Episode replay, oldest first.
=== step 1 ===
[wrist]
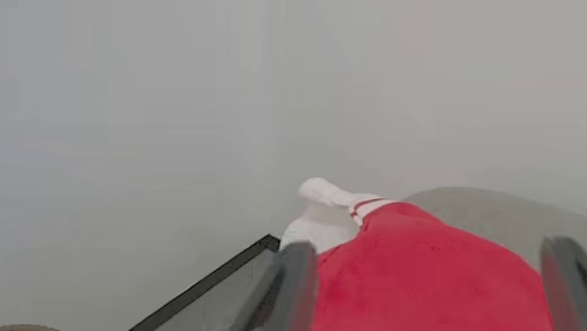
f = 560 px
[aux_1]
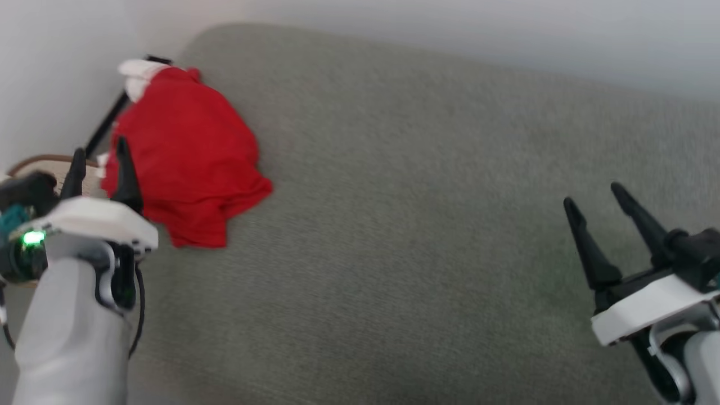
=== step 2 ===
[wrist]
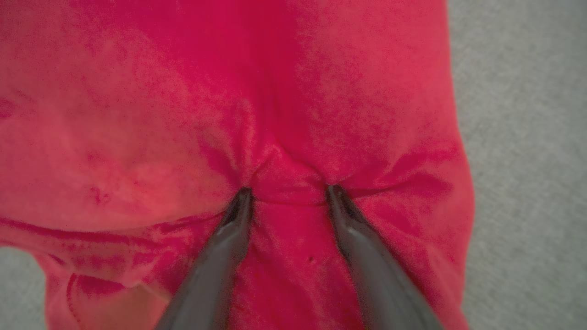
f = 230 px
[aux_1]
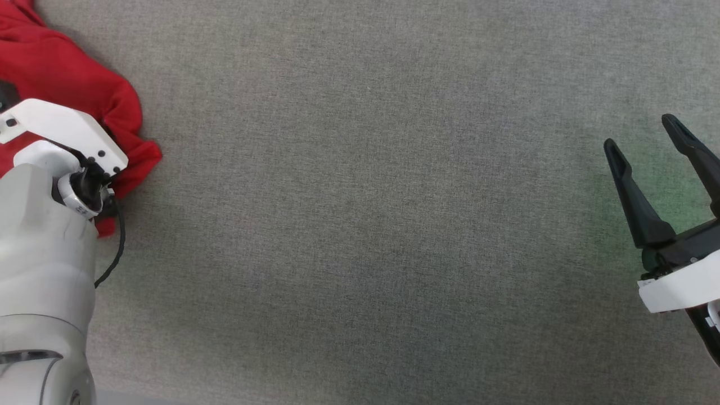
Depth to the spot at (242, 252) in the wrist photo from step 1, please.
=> 915 mm
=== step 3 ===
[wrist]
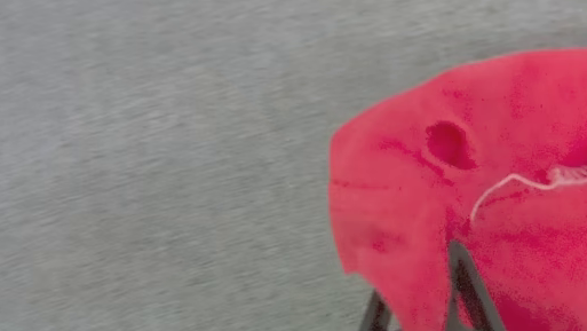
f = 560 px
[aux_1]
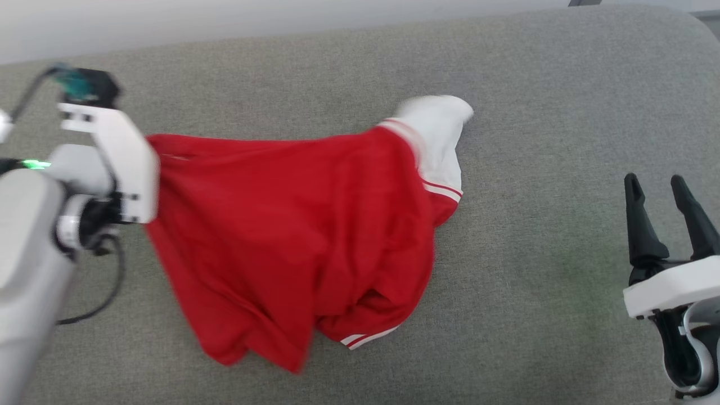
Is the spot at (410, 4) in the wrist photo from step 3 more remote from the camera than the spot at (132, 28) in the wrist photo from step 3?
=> No
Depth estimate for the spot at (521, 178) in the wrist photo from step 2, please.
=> 88 mm
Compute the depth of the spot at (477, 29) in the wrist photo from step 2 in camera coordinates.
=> 108 mm
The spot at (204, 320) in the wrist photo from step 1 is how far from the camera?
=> 862 mm
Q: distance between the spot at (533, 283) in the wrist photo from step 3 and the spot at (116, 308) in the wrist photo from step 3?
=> 140 mm
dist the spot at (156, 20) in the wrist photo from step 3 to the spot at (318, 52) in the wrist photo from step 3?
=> 64 mm
